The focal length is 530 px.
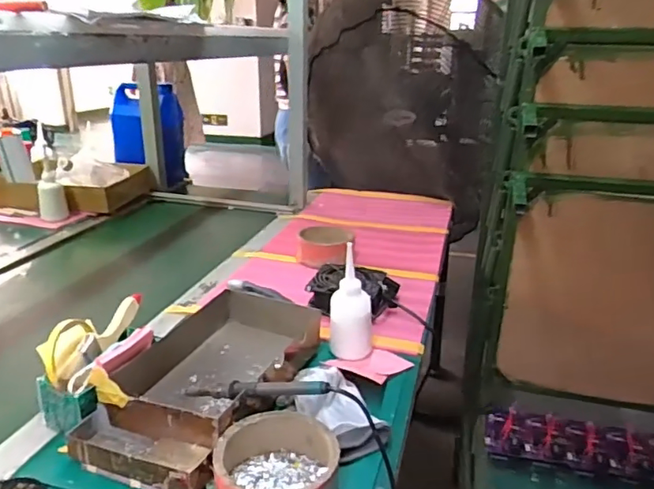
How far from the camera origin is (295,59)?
1298 millimetres

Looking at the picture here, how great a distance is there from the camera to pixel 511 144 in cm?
95.3

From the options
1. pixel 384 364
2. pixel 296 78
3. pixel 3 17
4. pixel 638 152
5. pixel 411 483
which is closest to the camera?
pixel 3 17

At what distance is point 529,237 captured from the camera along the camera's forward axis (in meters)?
1.005

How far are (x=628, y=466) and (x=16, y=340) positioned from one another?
1148 millimetres

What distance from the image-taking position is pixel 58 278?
1365mm

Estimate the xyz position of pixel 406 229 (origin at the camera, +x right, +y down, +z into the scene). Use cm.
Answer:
(18.5, -3.4, 124.3)

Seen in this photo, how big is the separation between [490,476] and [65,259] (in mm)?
1133

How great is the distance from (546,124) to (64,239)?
1.036 meters

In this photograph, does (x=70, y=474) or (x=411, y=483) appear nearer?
(x=70, y=474)

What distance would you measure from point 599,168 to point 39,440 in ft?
3.158

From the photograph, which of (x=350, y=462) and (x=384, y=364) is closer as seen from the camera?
(x=350, y=462)

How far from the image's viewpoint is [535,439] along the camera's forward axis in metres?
1.136

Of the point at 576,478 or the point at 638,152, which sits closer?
the point at 638,152

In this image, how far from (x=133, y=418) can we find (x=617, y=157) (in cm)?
87.4

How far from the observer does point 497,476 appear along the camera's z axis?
43.37 inches

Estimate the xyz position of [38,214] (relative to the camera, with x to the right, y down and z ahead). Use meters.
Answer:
(-0.716, -0.073, 1.324)

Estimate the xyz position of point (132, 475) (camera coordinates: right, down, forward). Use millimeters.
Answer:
(-198, 234, 542)

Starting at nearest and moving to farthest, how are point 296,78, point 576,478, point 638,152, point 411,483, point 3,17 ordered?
point 3,17 → point 638,152 → point 576,478 → point 296,78 → point 411,483

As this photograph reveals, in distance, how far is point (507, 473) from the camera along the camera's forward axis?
3.669 ft

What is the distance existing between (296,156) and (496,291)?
61.5 centimetres

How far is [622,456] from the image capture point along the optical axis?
1095mm

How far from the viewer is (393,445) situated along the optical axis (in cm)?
61.4
